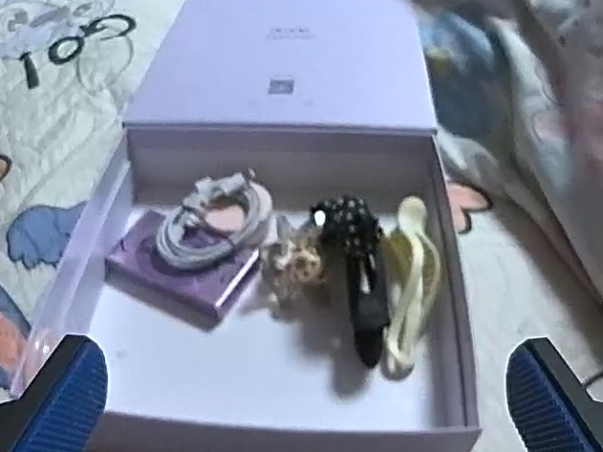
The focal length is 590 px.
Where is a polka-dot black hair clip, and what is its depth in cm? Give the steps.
Location: (348, 227)
Edge pixels: (337, 197), (384, 334)
Apparent span = √((384 − 337)² + (334 − 197)²) = 145 px
Physical span ≈ 8.3 cm
Distance = focal length × physical span / apparent span = 590 × 8.3 / 145 = 33.8 cm
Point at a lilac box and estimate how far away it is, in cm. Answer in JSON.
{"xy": [290, 68], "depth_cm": 45.3}
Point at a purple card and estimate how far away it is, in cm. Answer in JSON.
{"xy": [210, 292], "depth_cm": 34.3}
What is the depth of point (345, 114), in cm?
40.7
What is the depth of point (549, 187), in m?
0.38
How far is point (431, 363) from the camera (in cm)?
31.7
